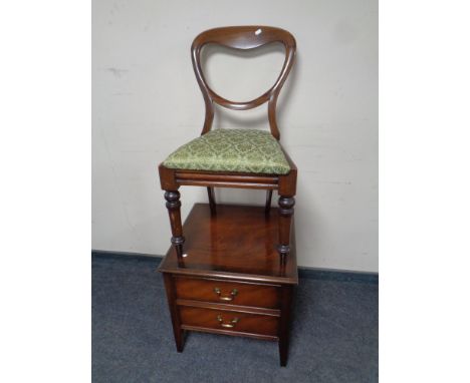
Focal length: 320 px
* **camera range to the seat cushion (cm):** 113
